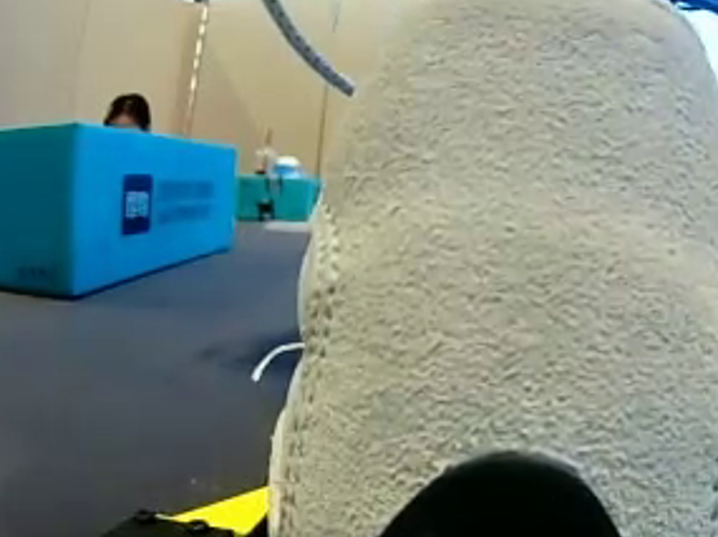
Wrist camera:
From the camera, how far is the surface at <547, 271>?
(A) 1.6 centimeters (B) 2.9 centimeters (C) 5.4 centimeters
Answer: C
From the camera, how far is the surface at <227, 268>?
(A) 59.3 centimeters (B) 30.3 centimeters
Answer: A
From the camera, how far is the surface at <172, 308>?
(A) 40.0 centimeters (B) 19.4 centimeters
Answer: A
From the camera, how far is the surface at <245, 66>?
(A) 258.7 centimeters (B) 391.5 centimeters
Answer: A
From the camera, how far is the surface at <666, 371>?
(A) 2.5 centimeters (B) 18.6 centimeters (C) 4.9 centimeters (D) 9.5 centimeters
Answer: C
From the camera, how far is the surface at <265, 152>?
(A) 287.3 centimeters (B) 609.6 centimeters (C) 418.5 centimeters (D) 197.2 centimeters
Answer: D
